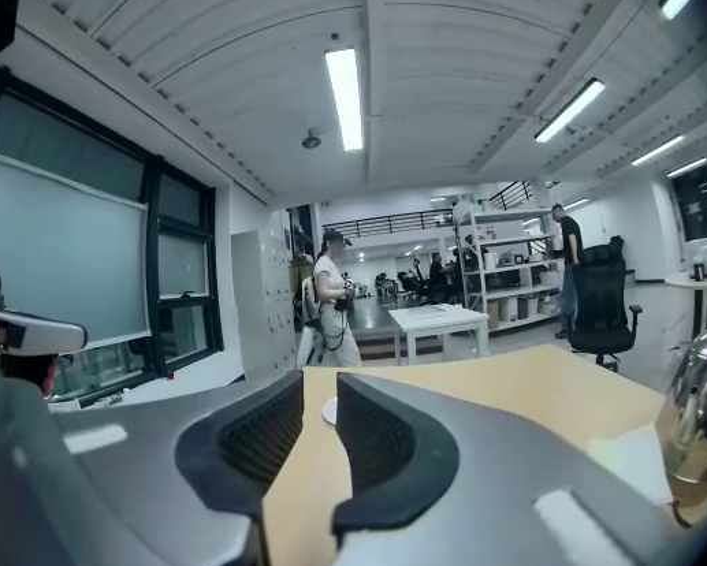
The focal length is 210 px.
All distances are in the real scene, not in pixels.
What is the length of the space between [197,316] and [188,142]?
6.417 ft

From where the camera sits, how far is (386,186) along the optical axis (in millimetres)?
3216

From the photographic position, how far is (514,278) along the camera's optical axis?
3.311 metres

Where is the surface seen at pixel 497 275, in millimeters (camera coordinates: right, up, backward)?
(2501, 103, -3289)

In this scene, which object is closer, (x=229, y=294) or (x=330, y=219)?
(x=229, y=294)

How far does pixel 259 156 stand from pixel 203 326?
2.296 meters

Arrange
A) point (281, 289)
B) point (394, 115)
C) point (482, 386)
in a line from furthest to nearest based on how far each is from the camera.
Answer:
point (281, 289), point (394, 115), point (482, 386)

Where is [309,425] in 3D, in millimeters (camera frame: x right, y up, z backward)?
(-96, -346, -436)

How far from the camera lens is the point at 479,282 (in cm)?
315.2

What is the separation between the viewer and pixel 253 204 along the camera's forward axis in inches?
111.02

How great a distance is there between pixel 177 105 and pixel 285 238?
3119 millimetres

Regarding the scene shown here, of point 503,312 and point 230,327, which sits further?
point 503,312

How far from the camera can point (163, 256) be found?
59.99 inches

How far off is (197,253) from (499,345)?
4.002m

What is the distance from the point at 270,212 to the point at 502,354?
3779mm

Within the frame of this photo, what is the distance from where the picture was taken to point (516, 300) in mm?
2783

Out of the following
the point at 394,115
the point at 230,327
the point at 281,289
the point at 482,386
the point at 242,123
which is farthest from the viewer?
the point at 281,289

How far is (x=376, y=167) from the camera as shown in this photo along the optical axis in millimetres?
2980

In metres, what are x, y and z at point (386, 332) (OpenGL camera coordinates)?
(0.533, -0.800, -3.289)

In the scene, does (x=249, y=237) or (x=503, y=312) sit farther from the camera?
(x=503, y=312)

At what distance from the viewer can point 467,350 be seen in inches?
97.94

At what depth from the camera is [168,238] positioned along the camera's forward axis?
158.8 centimetres

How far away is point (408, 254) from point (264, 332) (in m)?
3.596
